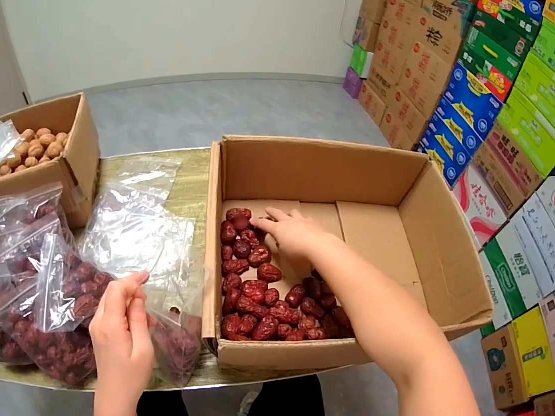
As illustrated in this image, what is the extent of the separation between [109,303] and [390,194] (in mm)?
561

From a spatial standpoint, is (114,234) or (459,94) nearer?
(114,234)

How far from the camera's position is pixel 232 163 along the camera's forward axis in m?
0.53

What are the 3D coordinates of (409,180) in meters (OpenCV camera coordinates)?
(0.273, -0.063, 0.594)

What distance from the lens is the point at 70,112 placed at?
0.52 m

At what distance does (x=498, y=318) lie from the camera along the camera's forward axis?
1.12 m

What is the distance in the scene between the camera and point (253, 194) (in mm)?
600

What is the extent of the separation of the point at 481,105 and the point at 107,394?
1.83 meters

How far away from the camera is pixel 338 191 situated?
1.996 ft

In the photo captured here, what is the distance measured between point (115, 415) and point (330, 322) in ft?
1.15

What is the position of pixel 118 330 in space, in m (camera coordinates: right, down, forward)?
(-0.143, 0.109, 0.234)

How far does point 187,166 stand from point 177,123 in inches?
56.56

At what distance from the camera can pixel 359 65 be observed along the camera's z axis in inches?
93.37

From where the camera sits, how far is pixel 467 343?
3.897 ft

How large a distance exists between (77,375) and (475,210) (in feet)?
5.69

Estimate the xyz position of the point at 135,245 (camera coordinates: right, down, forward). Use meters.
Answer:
(-0.260, 0.066, 0.518)

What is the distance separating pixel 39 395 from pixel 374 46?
10.208ft

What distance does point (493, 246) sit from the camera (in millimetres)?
1248

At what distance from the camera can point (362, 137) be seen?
6.881ft
